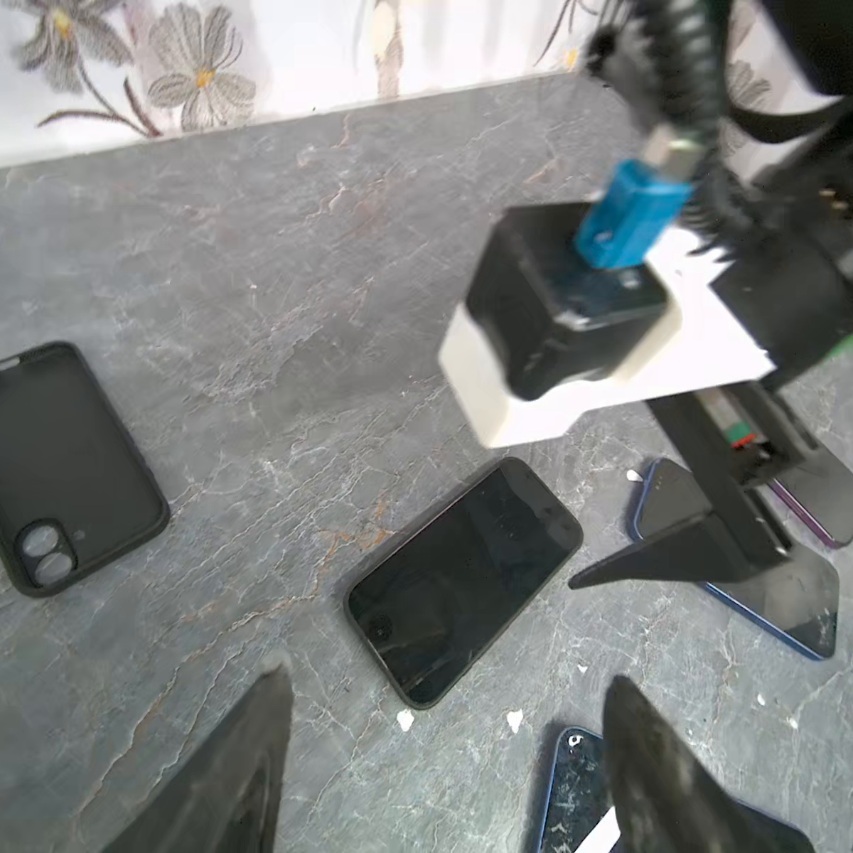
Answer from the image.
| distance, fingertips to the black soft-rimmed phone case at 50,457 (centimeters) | 30 |
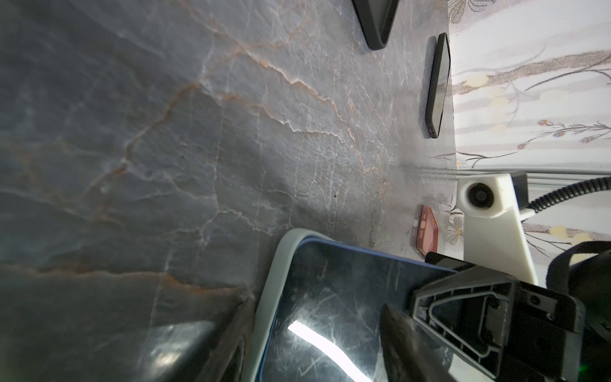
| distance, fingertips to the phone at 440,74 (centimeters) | 39 |
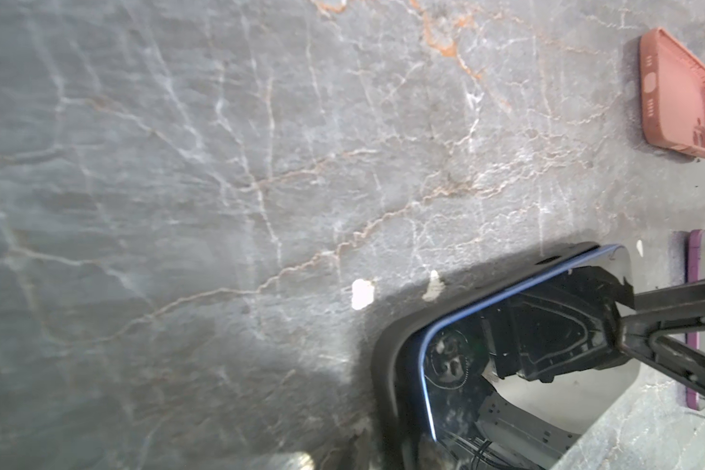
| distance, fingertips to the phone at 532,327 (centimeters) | 7 |
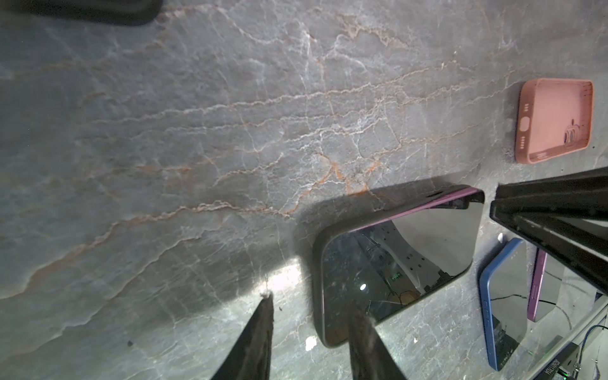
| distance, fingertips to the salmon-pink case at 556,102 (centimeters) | 32 |
